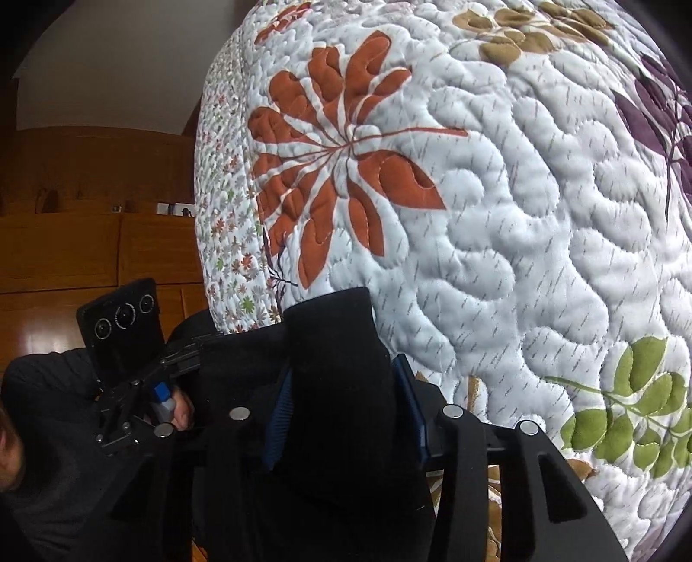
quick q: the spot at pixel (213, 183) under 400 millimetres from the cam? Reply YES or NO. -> YES.
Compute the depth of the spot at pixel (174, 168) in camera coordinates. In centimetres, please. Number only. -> 162.1
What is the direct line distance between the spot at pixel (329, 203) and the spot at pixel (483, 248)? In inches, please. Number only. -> 2.8
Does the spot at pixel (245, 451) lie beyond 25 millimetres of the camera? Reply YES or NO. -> YES.
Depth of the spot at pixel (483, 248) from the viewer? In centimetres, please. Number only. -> 7.4
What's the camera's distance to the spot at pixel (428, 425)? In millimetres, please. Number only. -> 71
